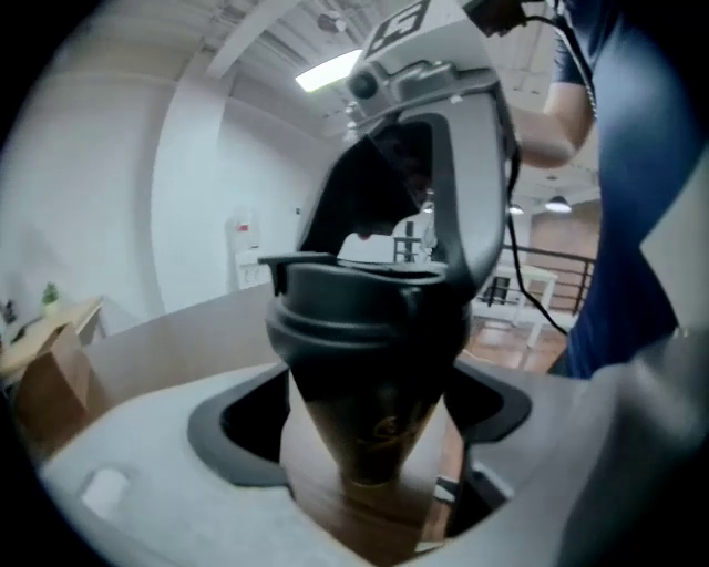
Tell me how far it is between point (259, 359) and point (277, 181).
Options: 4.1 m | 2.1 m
2.1 m
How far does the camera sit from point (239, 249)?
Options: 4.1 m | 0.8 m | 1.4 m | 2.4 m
1.4 m
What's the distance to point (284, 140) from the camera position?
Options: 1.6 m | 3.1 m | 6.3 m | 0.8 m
1.6 m
